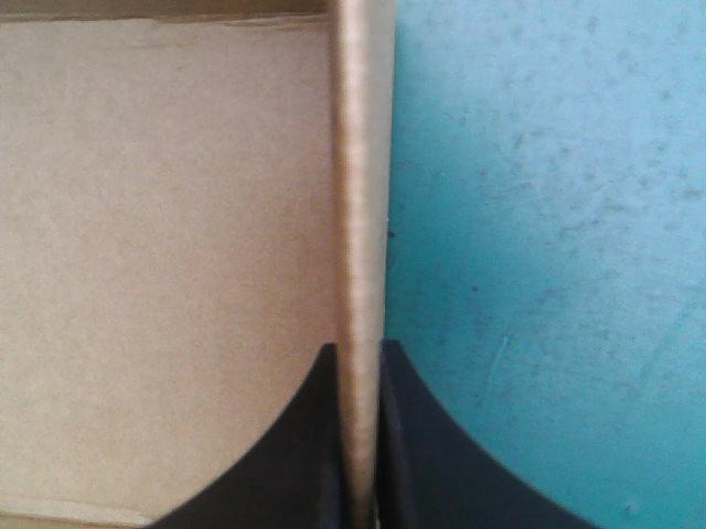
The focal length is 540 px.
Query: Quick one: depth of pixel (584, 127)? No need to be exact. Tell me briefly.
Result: Pixel (584, 127) sits about 159 millimetres away.
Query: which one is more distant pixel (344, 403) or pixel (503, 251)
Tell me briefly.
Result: Pixel (503, 251) lies farther out.
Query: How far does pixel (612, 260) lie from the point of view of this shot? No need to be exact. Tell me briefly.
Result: 163 millimetres or so.
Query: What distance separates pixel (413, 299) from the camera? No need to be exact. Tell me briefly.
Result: The depth is 176 millimetres.
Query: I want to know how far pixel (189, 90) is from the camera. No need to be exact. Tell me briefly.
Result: Roughly 167 millimetres from the viewpoint.
